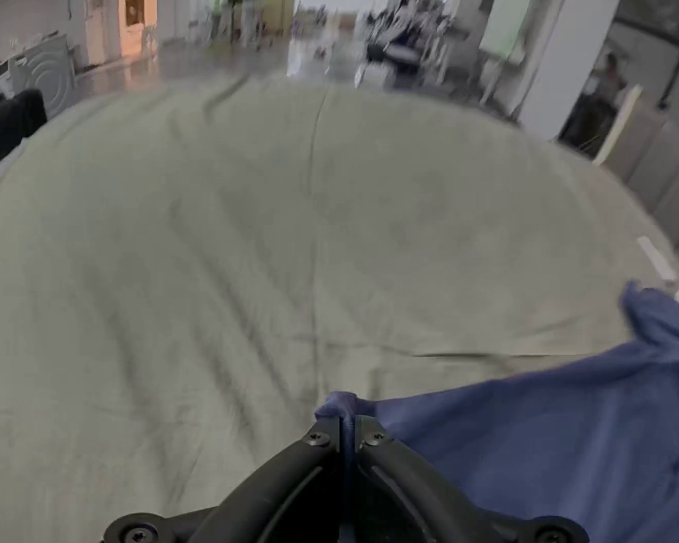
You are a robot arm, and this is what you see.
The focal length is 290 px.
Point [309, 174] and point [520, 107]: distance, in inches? 140.6 inches.
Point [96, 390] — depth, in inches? 6.4 inches.
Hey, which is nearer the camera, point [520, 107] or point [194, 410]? Point [194, 410].
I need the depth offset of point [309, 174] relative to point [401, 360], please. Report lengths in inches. 6.8 inches.
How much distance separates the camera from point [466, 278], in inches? 12.4 inches.
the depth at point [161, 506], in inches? 4.8 inches.
